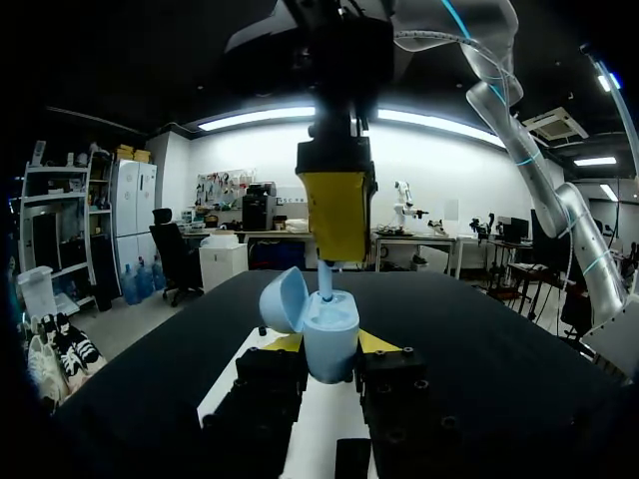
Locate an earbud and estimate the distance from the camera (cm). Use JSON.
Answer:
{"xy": [324, 282], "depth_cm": 10.3}

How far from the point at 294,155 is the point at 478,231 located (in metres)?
2.949

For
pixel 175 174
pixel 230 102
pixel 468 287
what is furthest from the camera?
pixel 175 174

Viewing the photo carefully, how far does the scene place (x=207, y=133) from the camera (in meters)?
2.864

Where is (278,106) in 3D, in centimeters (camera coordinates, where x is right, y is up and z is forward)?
(-75.5, 195.9, 227.9)

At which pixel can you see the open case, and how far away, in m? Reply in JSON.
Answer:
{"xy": [329, 323], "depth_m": 0.092}

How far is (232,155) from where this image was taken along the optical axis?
2926mm

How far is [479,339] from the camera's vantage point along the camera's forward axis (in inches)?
9.99

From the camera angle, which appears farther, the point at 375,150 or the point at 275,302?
the point at 375,150

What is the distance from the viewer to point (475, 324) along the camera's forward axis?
0.985 ft

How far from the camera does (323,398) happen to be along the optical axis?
16.5 cm

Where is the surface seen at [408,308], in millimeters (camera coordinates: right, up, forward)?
(150, -115, 393)

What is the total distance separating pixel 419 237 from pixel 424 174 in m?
1.299

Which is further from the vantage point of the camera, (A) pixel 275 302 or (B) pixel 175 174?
(B) pixel 175 174

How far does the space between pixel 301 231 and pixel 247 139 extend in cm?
193.7

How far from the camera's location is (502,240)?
2.167m

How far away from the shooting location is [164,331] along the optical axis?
245 millimetres

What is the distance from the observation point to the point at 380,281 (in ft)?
1.871

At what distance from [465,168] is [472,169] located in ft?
0.500
